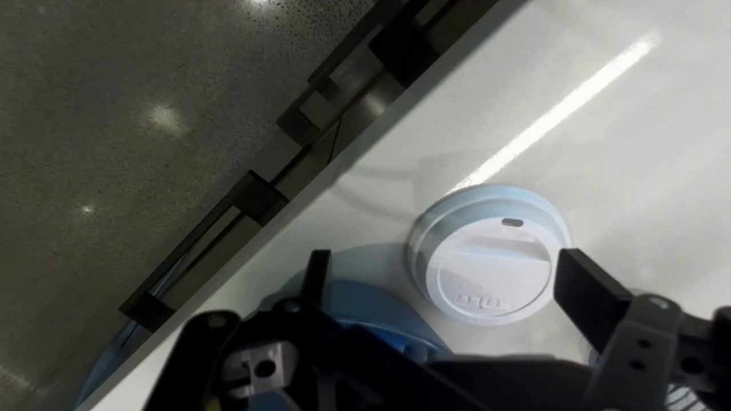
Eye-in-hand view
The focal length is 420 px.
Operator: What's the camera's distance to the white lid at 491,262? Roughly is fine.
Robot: 23 cm.
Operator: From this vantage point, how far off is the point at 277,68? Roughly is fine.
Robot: 105 cm.
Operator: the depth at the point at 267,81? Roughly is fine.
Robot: 107 cm.
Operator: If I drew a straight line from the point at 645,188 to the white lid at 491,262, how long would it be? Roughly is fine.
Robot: 9 cm.
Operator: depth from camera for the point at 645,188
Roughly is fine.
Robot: 23 cm.
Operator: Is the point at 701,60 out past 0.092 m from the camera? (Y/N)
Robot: Y.
